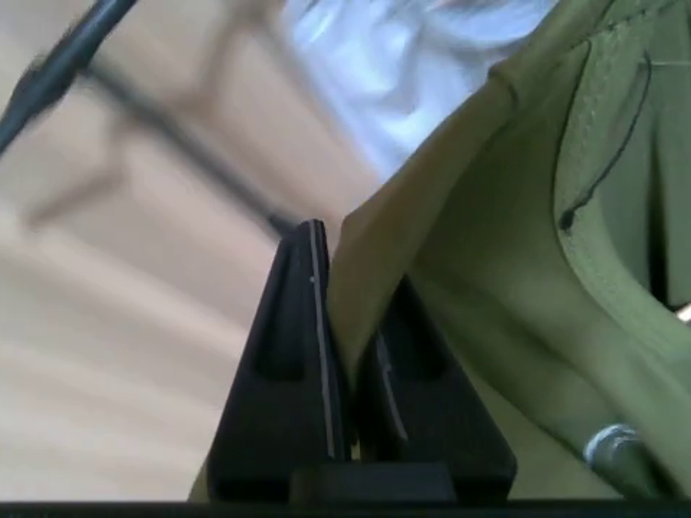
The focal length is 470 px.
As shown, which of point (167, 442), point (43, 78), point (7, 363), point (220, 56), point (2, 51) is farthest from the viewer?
point (167, 442)

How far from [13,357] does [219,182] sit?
0.43m

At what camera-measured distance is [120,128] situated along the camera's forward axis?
1.813 feet

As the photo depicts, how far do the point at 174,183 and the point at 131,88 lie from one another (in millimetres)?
138

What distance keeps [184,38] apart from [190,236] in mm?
287

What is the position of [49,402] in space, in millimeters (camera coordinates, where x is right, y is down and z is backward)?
(-519, 252, -773)

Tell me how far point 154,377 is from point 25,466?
1.051 ft

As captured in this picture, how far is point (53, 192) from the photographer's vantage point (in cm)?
56.7

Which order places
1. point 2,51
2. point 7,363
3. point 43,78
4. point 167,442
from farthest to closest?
point 167,442
point 7,363
point 2,51
point 43,78

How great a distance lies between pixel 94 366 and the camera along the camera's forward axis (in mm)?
770

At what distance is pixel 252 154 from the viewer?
660 mm

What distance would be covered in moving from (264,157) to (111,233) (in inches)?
9.63

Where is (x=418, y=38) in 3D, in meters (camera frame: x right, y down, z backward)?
(0.077, -0.236, -0.508)

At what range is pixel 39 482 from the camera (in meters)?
0.90

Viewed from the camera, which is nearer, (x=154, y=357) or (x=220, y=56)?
(x=220, y=56)

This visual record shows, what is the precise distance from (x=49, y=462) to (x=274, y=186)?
28.54 inches

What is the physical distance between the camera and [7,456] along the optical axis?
81.1cm

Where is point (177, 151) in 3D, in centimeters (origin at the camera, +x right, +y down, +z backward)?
(-22.4, -14.4, -60.8)

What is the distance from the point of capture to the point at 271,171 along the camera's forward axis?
0.69 metres

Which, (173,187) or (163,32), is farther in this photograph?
(173,187)

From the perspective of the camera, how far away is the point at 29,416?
775mm

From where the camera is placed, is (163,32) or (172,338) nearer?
(163,32)

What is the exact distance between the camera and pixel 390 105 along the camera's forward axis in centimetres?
59.6
